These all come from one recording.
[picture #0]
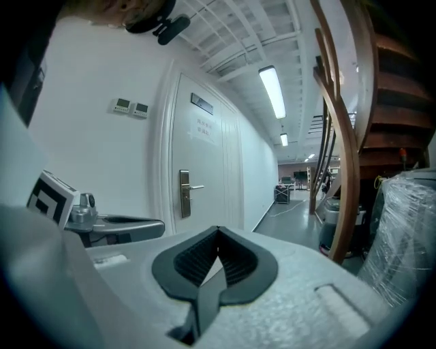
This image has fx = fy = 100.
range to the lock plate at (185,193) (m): 0.68
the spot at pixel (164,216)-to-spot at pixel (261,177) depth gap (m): 1.62
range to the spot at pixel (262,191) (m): 2.22
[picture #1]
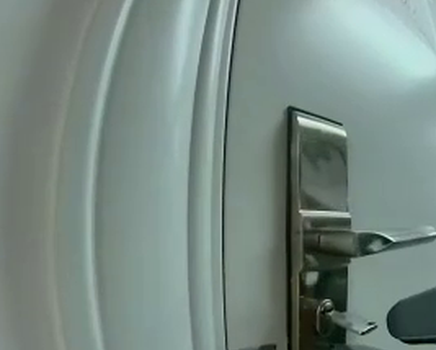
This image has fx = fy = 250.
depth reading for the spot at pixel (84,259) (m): 0.14
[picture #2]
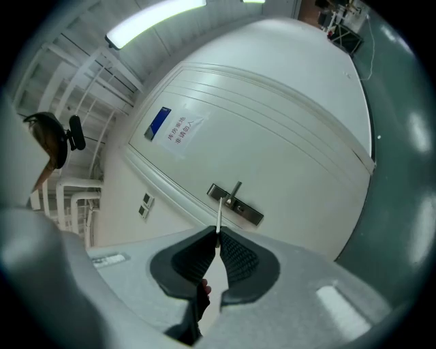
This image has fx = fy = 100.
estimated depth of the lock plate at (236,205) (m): 0.53
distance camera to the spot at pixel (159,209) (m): 0.61
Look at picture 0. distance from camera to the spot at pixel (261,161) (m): 2.27
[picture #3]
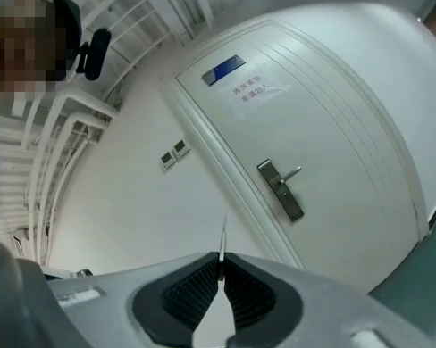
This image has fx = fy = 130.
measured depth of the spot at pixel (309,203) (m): 0.58
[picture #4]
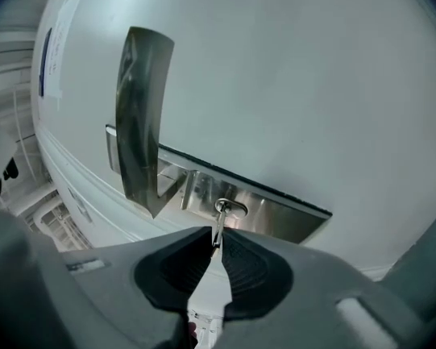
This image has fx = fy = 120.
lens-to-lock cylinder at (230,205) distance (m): 0.13
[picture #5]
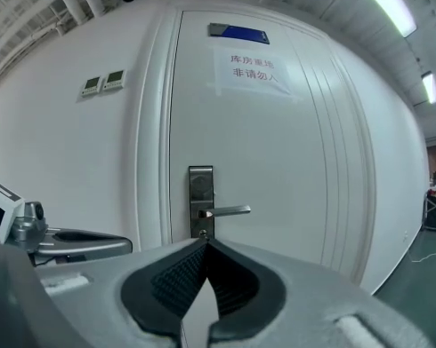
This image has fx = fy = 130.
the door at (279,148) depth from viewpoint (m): 0.42
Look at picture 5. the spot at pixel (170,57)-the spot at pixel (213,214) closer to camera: spot at pixel (213,214)
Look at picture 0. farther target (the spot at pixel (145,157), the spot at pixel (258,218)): spot at pixel (258,218)
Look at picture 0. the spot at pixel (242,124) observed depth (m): 1.54
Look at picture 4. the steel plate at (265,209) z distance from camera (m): 0.12
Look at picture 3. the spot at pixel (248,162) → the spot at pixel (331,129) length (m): 0.48
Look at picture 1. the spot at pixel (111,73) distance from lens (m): 0.17
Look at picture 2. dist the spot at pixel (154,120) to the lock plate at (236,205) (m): 0.86
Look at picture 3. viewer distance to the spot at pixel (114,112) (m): 0.96
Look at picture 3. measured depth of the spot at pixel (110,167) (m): 0.95
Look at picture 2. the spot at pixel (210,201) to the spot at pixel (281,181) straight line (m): 0.40
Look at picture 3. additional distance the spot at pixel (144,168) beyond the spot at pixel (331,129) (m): 0.27
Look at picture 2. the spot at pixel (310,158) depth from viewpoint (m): 0.48
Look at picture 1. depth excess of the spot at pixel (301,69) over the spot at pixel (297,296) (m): 0.05
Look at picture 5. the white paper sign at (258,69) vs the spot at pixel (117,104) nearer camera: spot at pixel (117,104)
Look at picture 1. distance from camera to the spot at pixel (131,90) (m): 0.17
